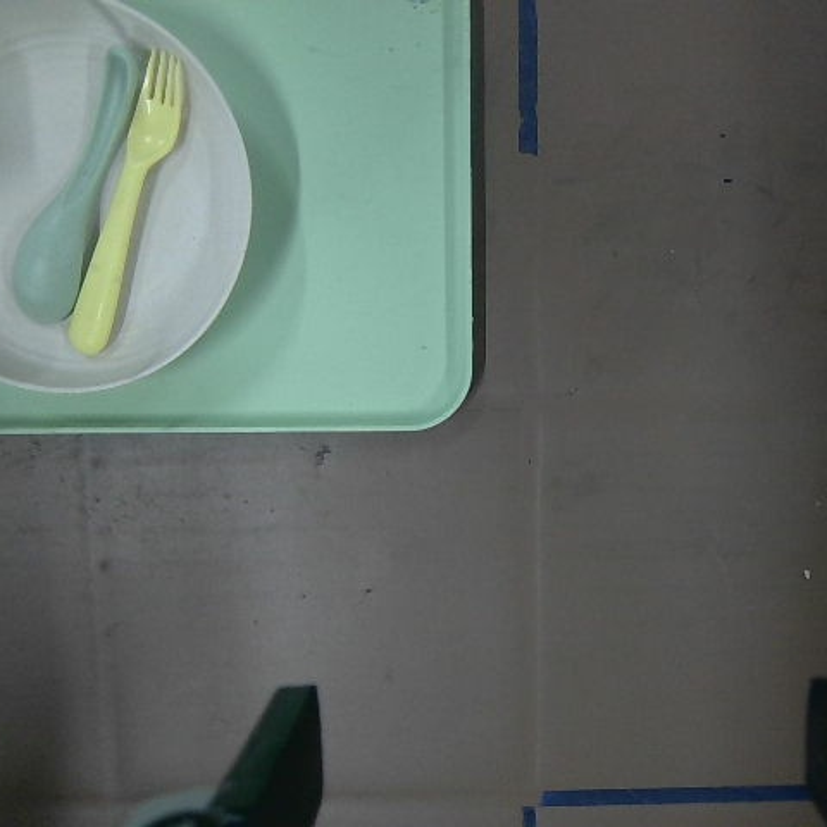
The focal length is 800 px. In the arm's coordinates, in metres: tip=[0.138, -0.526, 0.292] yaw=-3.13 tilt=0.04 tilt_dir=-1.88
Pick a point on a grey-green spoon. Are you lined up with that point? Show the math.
Grey-green spoon: at (50, 266)
Going straight down, the gripper lands at: (517, 490)
Offset right in the image: about -0.246 m
Offset up in the image: about 0.128 m
Image right, in the arm's axes = (cos(yaw), sin(yaw)) = (cos(-3.13), sin(-3.13)) = (-1.000, -0.012)
Image up, in the arm's axes = (-sin(yaw), cos(yaw)) = (0.012, -1.000)
Move = offset right * image right + offset up * image up = -0.246 * (-1.000, -0.012) + 0.128 * (0.012, -1.000) = (0.248, -0.125) m
New position = tip + move = (0.138, -0.526) + (0.248, -0.125) = (0.386, -0.651) m
Distance to move = sqrt(0.248^2 + (-0.125)^2) = 0.278 m
Lined up (within 0.02 m)? 0.278 >= 0.02, so no
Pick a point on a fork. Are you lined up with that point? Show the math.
Fork: at (157, 119)
Going straight down, the gripper lands at: (517, 490)
Offset right in the image: about -0.183 m
Offset up in the image: about 0.201 m
Image right, in the arm's axes = (cos(yaw), sin(yaw)) = (cos(-3.13), sin(-3.13)) = (-1.000, -0.012)
Image up, in the arm's axes = (-sin(yaw), cos(yaw)) = (0.012, -1.000)
Move = offset right * image right + offset up * image up = -0.183 * (-1.000, -0.012) + 0.201 * (0.012, -1.000) = (0.185, -0.199) m
New position = tip + move = (0.138, -0.526) + (0.185, -0.199) = (0.323, -0.725) m
Distance to move = sqrt(0.185^2 + (-0.199)^2) = 0.272 m
Lined up (within 0.02 m)? 0.272 >= 0.02, so no
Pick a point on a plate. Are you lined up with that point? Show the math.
Plate: at (23, 61)
Going straight down, the gripper lands at: (517, 490)
Offset right in the image: about -0.252 m
Offset up in the image: about 0.233 m
Image right, in the arm's axes = (cos(yaw), sin(yaw)) = (cos(-3.13), sin(-3.13)) = (-1.000, -0.012)
Image up, in the arm's axes = (-sin(yaw), cos(yaw)) = (0.012, -1.000)
Move = offset right * image right + offset up * image up = -0.252 * (-1.000, -0.012) + 0.233 * (0.012, -1.000) = (0.255, -0.230) m
New position = tip + move = (0.138, -0.526) + (0.255, -0.230) = (0.393, -0.756) m
Distance to move = sqrt(0.255^2 + (-0.230)^2) = 0.343 m
Lined up (within 0.02 m)? 0.343 >= 0.02, so no
